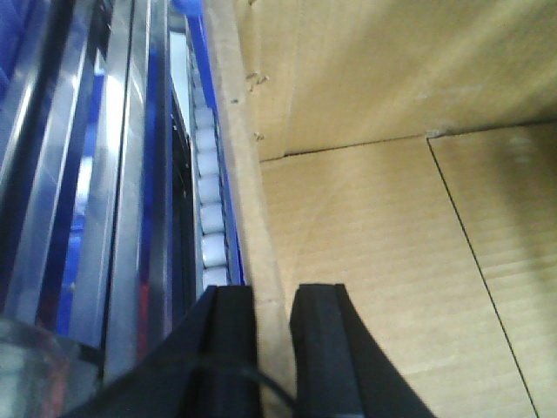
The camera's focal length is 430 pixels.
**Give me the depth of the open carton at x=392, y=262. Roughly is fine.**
305 mm

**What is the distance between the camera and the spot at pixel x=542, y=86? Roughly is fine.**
309 mm

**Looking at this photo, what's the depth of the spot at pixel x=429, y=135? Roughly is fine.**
349 mm

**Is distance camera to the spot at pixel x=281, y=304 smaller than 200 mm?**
yes

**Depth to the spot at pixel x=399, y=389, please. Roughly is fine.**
74 mm

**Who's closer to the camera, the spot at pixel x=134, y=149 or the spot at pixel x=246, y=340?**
the spot at pixel x=246, y=340

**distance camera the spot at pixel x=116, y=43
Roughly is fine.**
526 mm

